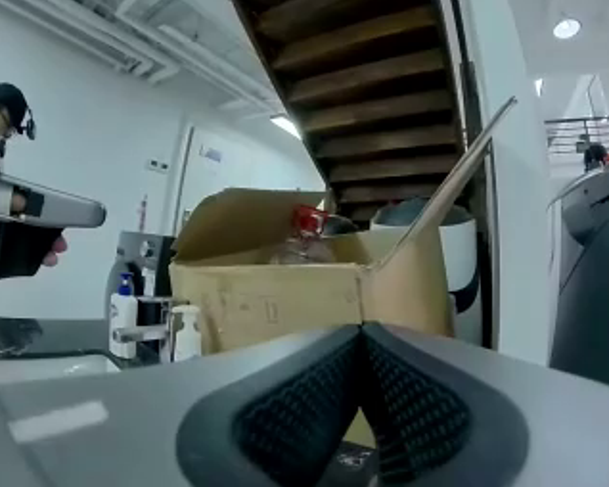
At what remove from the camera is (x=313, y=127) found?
212.2cm

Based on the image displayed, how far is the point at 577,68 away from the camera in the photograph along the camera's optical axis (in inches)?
114.76

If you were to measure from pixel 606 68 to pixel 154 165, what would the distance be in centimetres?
668.5

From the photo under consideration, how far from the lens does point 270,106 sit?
9.268 ft

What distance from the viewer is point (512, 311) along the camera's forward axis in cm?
46.0

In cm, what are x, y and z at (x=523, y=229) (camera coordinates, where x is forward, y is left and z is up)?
(45.0, -40.8, 1.3)

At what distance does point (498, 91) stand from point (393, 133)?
1.597 metres

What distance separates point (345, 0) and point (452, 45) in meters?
0.666

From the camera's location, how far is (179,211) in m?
2.793

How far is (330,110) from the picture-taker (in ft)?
6.627

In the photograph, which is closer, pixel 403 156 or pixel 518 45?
pixel 518 45

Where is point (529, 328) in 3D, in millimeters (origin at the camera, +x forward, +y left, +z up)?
(440, -404, -178)

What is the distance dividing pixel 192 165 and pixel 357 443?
294.3cm

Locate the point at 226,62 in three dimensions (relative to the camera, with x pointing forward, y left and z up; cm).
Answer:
(212.8, 70.2, 146.0)

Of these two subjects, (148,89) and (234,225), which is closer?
(234,225)

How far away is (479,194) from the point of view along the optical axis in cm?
192.4

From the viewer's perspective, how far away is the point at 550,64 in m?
3.170

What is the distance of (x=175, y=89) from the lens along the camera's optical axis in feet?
8.482

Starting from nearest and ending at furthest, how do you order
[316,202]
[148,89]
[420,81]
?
[316,202], [420,81], [148,89]

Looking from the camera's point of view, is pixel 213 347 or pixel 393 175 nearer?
pixel 213 347

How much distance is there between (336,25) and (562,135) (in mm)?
5088

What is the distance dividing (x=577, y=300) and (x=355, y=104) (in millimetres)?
1829

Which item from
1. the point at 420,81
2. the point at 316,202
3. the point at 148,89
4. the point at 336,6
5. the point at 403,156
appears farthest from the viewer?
the point at 148,89
